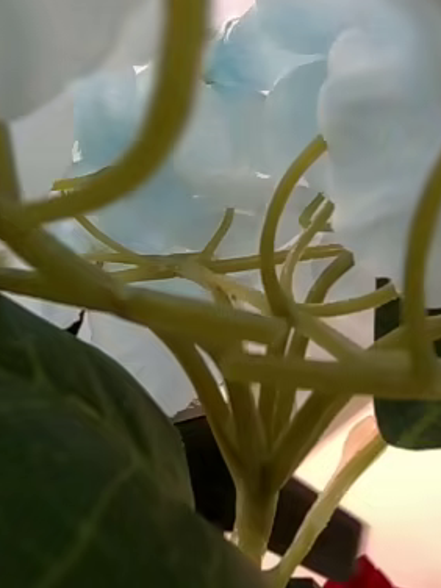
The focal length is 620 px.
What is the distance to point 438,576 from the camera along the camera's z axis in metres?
0.415

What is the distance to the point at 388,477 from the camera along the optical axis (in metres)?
0.506

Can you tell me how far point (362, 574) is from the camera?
386 millimetres

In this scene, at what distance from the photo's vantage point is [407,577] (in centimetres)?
42.8
